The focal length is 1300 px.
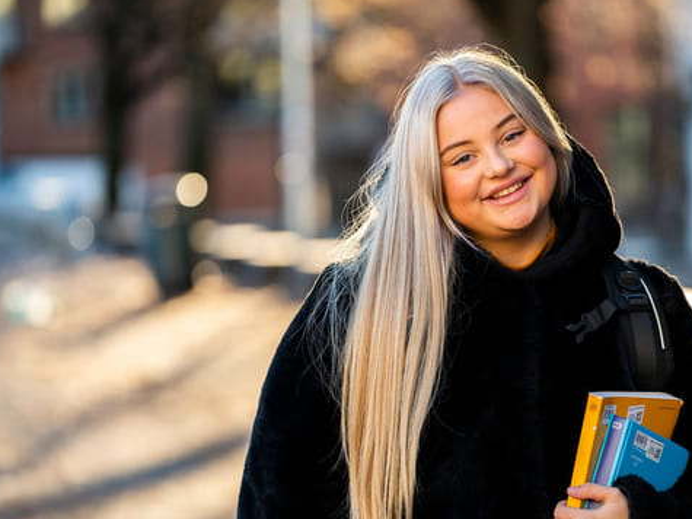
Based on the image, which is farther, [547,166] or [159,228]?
[159,228]

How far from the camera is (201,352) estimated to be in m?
12.8

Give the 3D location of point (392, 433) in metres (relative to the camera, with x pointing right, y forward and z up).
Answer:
(0.09, 2.64, -0.35)

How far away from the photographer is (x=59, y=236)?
25.5 metres

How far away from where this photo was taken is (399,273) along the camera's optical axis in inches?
105

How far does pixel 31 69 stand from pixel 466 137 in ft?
145

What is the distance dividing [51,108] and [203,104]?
23175mm

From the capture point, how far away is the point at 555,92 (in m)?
12.6

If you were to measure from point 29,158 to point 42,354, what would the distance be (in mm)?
33208

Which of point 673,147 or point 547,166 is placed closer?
point 547,166

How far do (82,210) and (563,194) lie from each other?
82.9 ft

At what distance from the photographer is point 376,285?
2.69 meters

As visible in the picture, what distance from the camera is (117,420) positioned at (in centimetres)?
959

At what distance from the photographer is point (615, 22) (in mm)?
31866

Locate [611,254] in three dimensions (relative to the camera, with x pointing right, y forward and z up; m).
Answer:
(0.57, 2.80, 0.01)

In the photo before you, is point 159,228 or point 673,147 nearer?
point 159,228

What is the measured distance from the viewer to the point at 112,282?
64.8 feet

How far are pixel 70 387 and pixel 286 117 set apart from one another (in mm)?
14984

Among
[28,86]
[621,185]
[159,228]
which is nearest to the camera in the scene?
[159,228]

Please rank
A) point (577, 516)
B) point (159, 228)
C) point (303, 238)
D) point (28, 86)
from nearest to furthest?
1. point (577, 516)
2. point (159, 228)
3. point (303, 238)
4. point (28, 86)

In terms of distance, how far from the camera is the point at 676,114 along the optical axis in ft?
66.9

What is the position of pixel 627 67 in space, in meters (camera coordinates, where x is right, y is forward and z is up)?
(7.08, 32.55, 4.82)

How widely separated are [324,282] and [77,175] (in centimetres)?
4009
